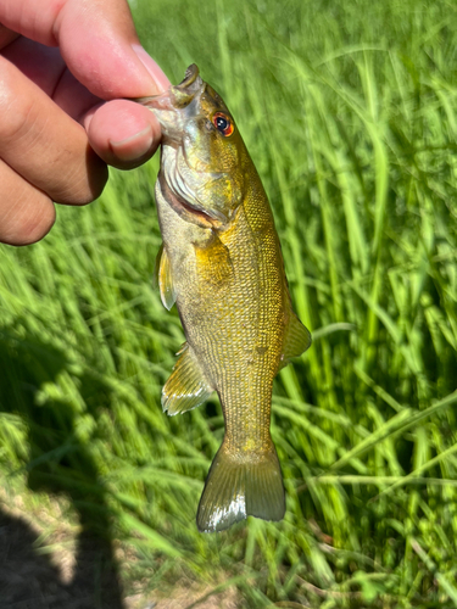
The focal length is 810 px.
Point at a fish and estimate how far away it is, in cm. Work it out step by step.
Pixel: (222, 295)
Opposite edges: (193, 65), (251, 514)
Apparent size = √((251 − 193)² + (514 − 65)²) = 453 px
Physical size ≈ 10.8 cm
Distance = focal length × physical size ÷ apparent size = 810 × 10.8 ÷ 453 = 19.3 cm
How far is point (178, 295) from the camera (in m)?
0.192
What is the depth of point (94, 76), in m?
0.193
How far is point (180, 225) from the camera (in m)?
0.192
